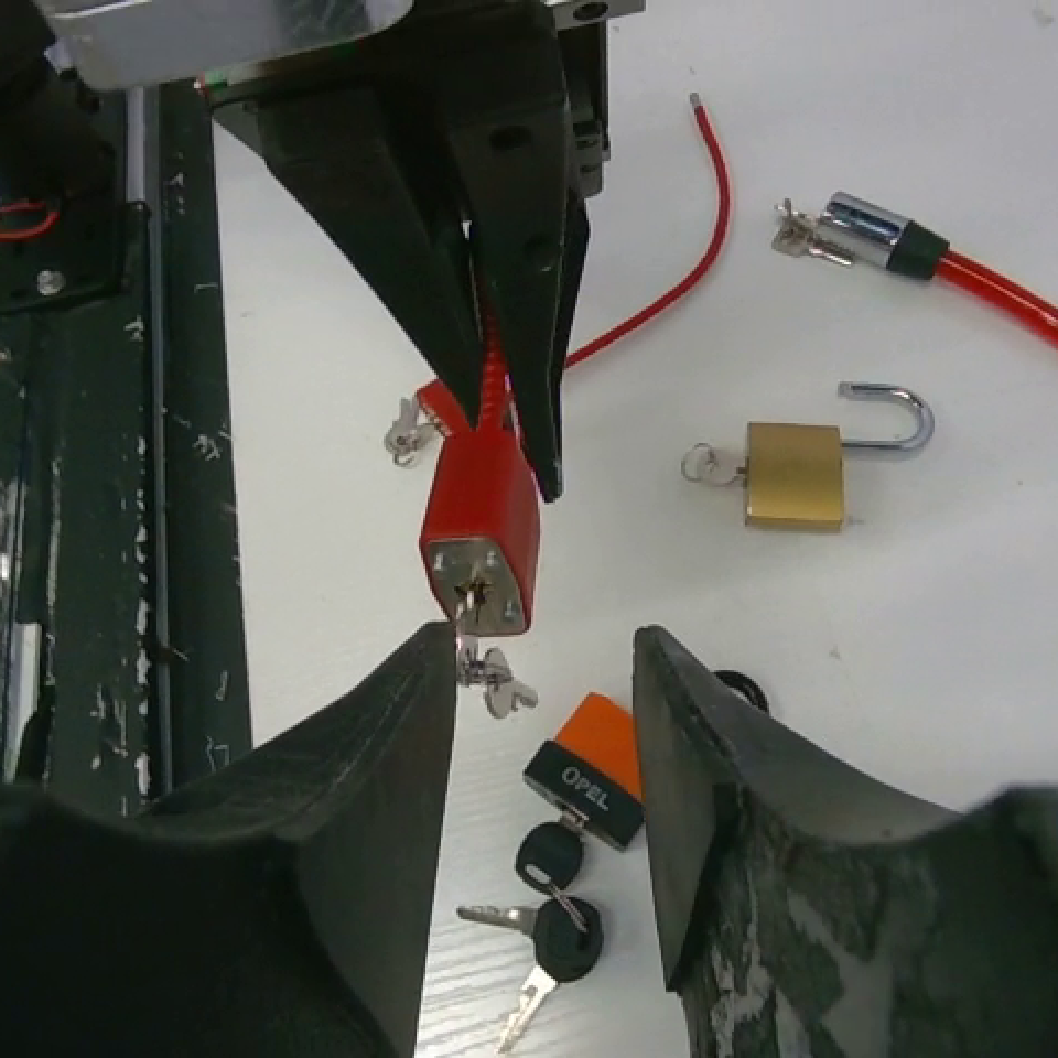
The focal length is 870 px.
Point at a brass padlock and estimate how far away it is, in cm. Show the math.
Pixel: (792, 472)
Edges: (799, 423), (842, 522)
Size in the image = √((842 − 799)² + (522 − 423)²) = 108 px
Physical size ≈ 4.8 cm
Depth = focal length × physical size / size in the image = 870 × 4.8 / 108 = 38.7 cm
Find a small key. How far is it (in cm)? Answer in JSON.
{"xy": [567, 948], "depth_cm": 29.5}
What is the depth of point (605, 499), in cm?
38.5
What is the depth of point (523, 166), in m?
0.156
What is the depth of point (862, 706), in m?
0.335
